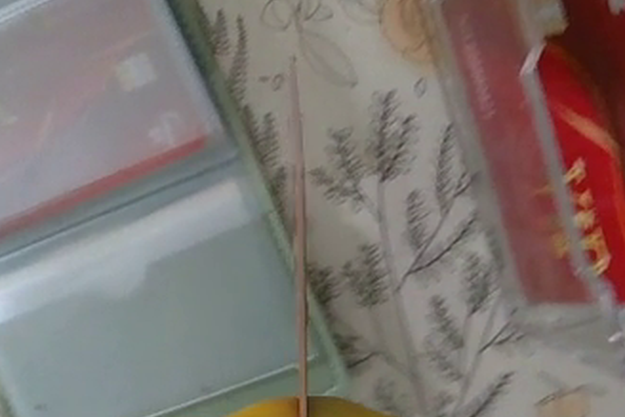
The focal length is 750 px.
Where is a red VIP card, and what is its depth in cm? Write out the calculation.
Pixel: (73, 99)
Opposite edges: (3, 24), (84, 200)
Size in the image = √((84 - 3)² + (200 - 24)²) = 194 px
Real size ≈ 5.4 cm
Depth = focal length · real size / size in the image = 750 · 5.4 / 194 = 20.9 cm
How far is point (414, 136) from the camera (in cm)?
21.1
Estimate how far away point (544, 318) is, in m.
0.213
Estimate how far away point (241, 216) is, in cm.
21.1
